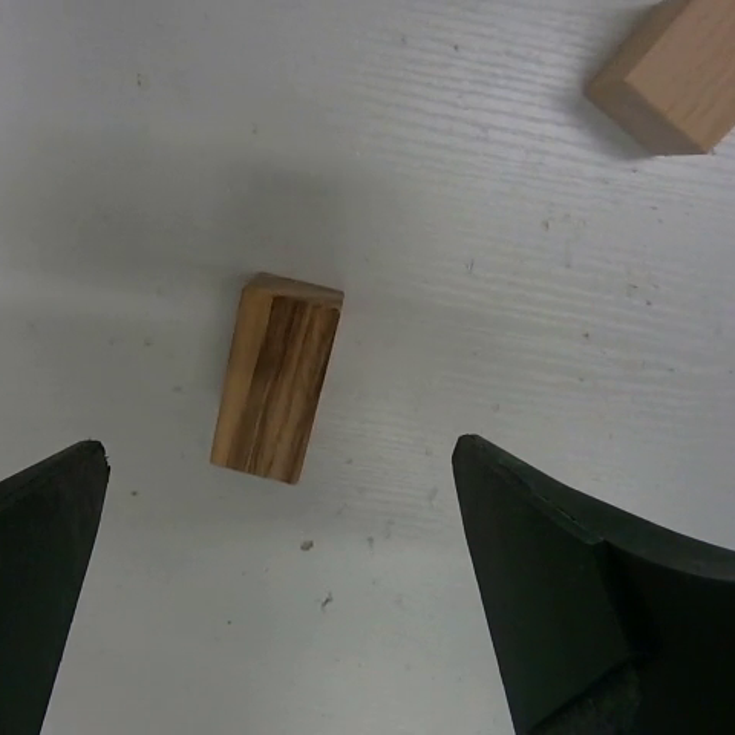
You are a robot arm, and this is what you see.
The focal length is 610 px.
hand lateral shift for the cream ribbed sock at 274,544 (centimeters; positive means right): Not in view.
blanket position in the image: Not found.
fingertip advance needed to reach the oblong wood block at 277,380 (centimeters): 3.5
